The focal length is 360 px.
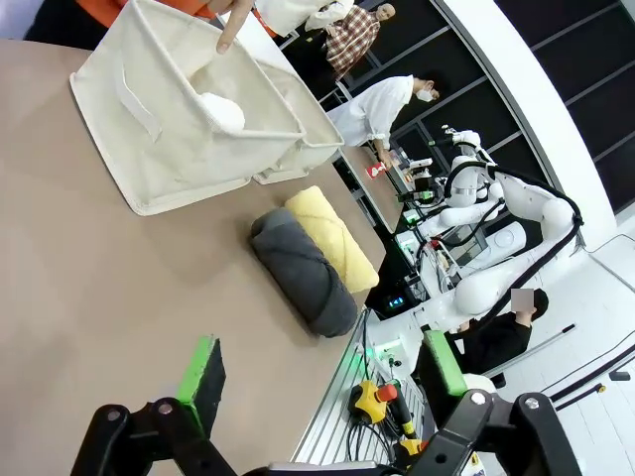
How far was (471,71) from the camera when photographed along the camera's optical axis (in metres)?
3.656

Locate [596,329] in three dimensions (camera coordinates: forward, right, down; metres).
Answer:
(2.461, 2.529, 0.772)

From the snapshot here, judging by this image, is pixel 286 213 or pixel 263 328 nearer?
pixel 263 328

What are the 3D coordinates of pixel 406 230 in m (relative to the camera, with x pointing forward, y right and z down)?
(2.111, 0.544, -0.081)

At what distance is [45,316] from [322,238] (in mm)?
491

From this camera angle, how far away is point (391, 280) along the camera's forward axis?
6.750ft

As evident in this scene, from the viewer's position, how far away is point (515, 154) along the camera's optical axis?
144.87 inches

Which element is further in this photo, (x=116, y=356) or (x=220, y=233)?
(x=220, y=233)

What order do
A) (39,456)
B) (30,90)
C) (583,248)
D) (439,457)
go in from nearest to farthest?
1. (439,457)
2. (39,456)
3. (30,90)
4. (583,248)

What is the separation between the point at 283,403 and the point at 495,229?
433.4cm

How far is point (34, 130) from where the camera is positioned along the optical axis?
270 mm

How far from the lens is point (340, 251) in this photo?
652mm

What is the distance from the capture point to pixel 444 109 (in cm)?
387.6

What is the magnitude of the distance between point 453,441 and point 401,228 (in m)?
2.174

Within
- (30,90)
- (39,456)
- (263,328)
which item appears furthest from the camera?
(263,328)

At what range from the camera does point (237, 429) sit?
31.6cm

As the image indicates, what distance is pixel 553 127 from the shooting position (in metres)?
3.344

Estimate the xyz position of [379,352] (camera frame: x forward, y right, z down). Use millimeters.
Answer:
(1000, 185, 315)

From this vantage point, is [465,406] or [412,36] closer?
[465,406]

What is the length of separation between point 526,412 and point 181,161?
1.116 ft

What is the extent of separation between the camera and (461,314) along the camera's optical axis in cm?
92.6

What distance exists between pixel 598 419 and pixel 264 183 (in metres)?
2.641

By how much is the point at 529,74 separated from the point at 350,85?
221.6 centimetres
